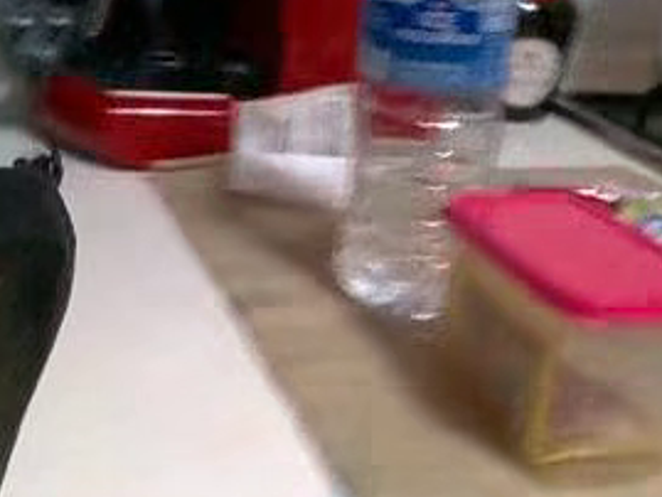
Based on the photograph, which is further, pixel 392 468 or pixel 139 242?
pixel 139 242

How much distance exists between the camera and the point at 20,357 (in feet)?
0.293

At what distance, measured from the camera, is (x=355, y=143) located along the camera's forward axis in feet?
1.388

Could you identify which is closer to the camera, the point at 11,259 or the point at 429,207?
the point at 11,259

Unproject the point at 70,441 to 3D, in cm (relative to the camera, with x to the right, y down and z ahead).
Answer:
(-8.0, 5.9, 31.7)

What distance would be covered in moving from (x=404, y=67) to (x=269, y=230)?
14.1cm

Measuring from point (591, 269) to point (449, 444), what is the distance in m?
0.075

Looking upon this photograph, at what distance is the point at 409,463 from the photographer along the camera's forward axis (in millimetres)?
330

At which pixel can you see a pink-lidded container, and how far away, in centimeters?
[577, 323], 30.8 centimeters

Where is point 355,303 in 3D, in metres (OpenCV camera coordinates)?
(0.011, 0.022, 0.431)

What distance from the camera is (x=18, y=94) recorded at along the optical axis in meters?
0.648

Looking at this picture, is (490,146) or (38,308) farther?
(490,146)

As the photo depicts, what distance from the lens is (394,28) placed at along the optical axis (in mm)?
379

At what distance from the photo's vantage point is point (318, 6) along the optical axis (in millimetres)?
555

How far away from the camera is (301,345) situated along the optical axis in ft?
1.287

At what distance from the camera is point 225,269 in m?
0.448

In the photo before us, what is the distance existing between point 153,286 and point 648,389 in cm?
20.2

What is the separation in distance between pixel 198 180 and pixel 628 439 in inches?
11.08
